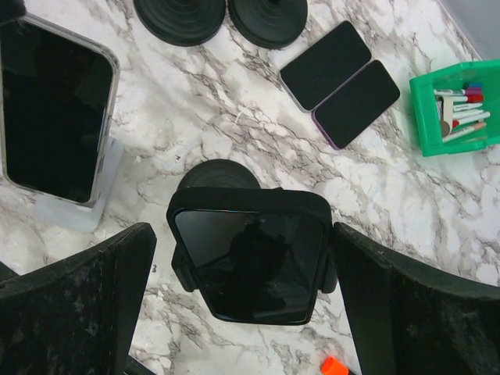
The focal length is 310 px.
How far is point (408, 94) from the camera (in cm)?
48.7
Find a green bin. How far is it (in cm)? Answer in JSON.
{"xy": [485, 72], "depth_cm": 46.2}
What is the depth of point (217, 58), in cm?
39.4
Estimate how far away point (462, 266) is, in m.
0.515
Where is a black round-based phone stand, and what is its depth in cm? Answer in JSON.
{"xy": [181, 23], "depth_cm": 36.4}
